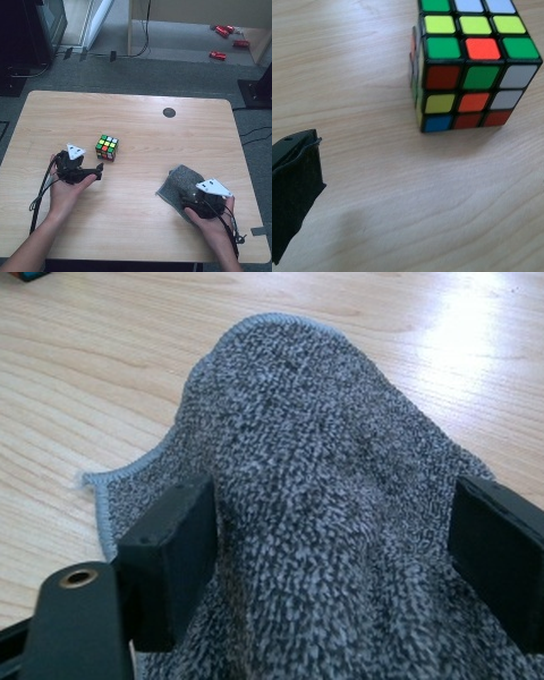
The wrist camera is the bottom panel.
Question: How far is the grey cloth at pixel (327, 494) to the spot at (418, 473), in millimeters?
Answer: about 61 millimeters

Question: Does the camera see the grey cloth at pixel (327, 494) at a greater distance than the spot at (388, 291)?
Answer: no

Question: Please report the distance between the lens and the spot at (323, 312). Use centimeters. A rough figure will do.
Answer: about 22 centimeters

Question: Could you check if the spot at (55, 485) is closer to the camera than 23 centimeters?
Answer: yes

